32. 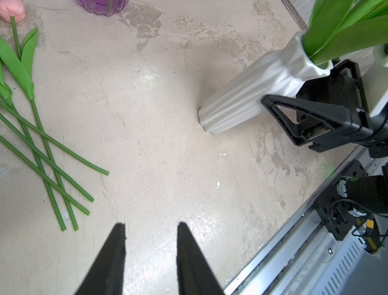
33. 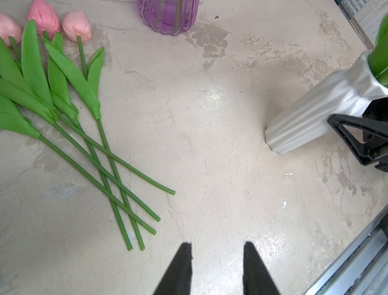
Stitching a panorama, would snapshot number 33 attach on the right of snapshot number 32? no
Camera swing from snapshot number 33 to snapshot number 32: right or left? right
